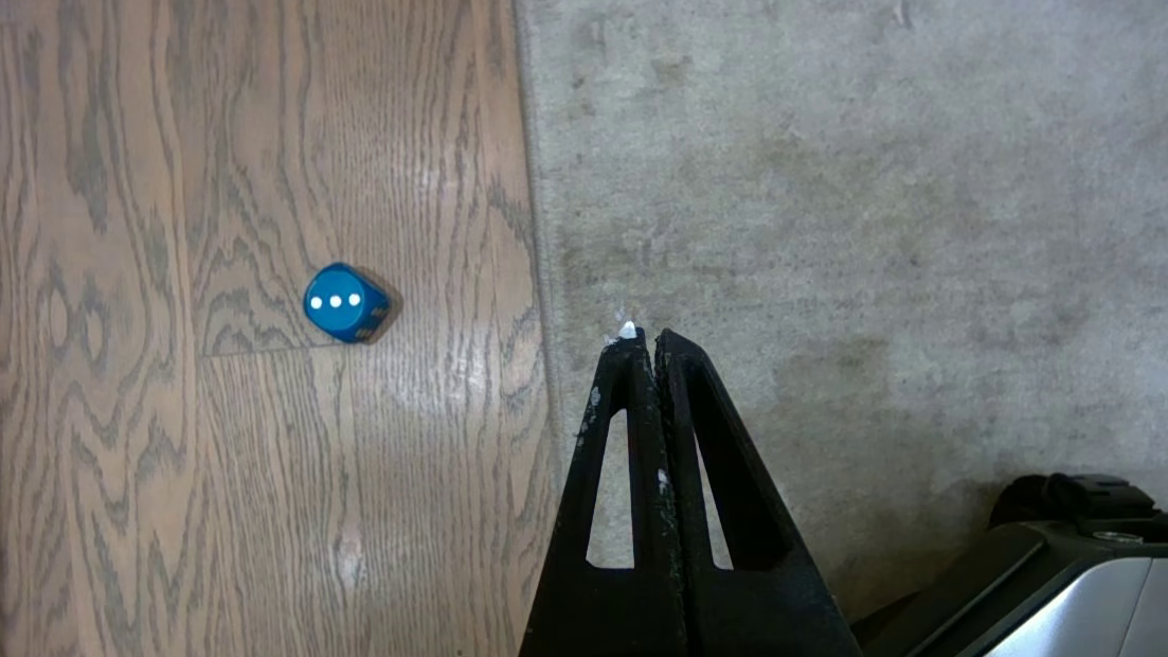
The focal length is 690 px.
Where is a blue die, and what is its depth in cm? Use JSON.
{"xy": [344, 301], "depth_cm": 51.8}
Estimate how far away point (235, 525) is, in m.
0.576
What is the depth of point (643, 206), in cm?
56.2
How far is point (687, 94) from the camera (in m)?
0.560
